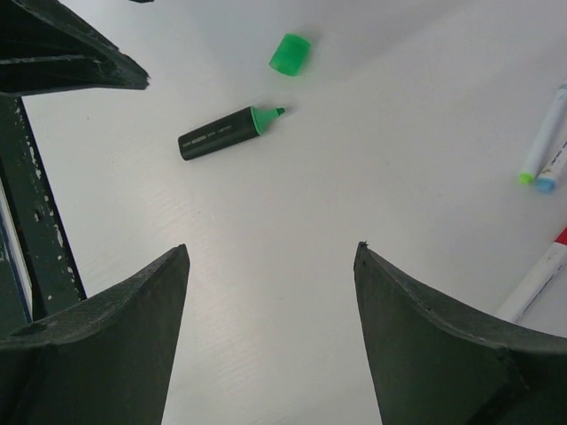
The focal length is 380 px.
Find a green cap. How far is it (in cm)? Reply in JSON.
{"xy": [289, 57], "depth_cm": 32.4}
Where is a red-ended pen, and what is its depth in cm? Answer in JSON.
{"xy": [563, 248], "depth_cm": 25.2}
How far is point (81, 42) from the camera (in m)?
0.195
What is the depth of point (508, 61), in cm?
28.5
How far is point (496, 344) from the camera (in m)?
0.063
